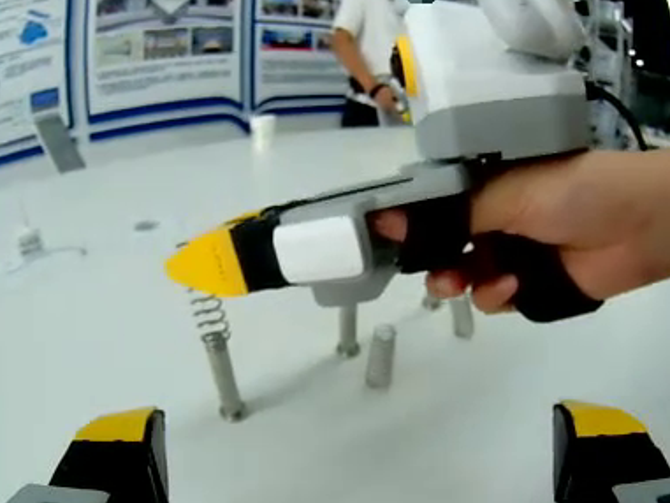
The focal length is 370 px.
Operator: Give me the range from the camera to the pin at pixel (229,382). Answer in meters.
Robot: 0.185
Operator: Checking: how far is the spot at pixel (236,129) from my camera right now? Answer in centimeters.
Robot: 222.8
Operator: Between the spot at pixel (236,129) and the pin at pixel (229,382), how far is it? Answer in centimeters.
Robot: 228.3
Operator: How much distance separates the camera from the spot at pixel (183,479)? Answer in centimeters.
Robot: 15.7
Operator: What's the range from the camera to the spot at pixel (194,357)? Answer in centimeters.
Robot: 24.4
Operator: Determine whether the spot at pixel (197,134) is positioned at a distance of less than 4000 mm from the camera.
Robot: Yep.
